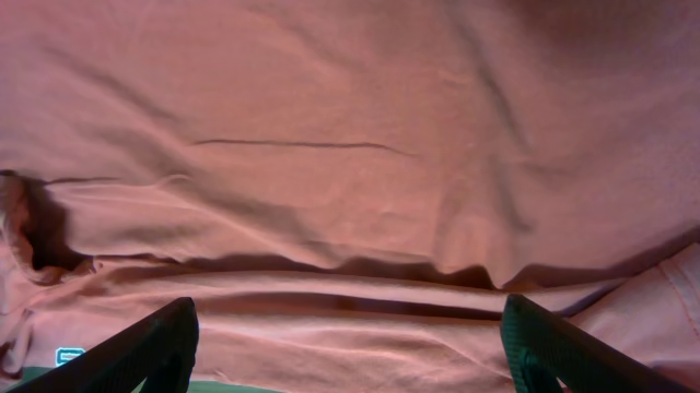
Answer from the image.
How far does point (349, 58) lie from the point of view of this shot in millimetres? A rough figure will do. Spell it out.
one hundred eighty-two millimetres
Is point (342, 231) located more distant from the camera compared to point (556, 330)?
yes
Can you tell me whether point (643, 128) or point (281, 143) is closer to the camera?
point (643, 128)
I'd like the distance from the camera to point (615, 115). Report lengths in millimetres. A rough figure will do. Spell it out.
one hundred sixty-two millimetres
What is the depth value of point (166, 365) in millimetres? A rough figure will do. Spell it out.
eighty-two millimetres
